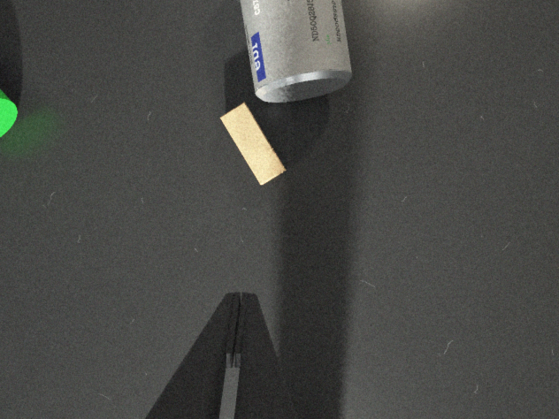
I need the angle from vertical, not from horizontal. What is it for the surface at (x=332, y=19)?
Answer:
Around 46 degrees.
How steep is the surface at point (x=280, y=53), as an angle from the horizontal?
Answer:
Around 21 degrees.
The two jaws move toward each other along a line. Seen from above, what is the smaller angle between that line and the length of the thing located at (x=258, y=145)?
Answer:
Around 59 degrees.
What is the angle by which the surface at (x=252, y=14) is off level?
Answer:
Around 51 degrees.
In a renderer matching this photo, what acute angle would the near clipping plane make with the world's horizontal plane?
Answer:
Around 5 degrees.
